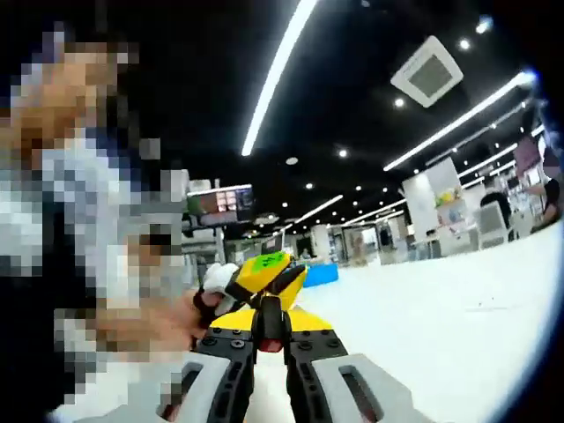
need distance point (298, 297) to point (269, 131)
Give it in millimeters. 2902 millimeters
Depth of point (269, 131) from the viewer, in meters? 2.919 meters
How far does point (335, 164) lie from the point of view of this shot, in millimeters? 3945 millimeters
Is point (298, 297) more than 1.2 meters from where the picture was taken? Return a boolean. false
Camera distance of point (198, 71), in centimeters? 159.5 centimeters
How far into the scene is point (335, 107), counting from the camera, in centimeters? 241.9 centimeters
